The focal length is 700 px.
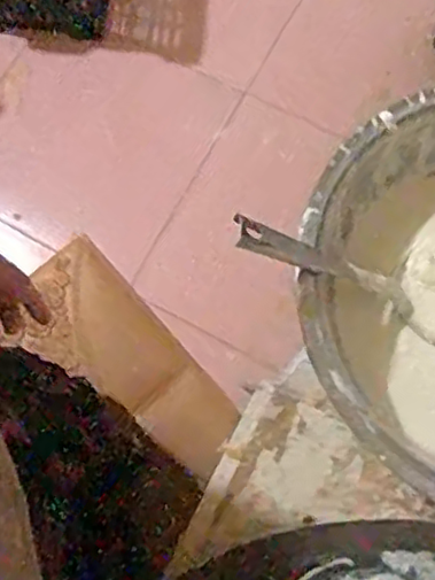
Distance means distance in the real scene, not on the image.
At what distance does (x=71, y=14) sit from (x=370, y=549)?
1232 millimetres

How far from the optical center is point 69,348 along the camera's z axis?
1257mm

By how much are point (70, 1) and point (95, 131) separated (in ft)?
0.868

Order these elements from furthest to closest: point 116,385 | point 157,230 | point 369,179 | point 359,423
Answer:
point 157,230, point 116,385, point 369,179, point 359,423

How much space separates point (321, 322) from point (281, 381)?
136 mm

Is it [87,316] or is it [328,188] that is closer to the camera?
[328,188]

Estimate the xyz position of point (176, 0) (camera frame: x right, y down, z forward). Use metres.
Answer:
(-0.089, -0.620, 1.441)

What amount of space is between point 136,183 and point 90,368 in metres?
0.386

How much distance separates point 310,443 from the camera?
73.1 centimetres

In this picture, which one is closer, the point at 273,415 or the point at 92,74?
the point at 273,415

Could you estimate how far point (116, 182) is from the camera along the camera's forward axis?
4.593 ft

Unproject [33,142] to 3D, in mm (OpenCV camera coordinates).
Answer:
(-371, -297, 1391)

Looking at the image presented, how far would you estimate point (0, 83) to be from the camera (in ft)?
4.583

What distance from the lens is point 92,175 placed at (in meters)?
1.394

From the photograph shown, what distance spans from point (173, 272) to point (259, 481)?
0.653m

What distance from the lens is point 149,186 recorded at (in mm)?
1401

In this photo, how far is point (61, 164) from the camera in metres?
1.387

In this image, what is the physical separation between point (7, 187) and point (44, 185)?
0.228 feet

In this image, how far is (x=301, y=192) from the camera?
1394mm

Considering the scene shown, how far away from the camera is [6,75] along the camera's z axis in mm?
1399

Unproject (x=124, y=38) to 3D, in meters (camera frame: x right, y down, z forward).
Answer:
(-0.196, -0.528, 1.422)

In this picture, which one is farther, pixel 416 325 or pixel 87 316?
pixel 87 316

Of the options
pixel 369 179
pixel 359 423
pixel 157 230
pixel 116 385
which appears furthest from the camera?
pixel 157 230
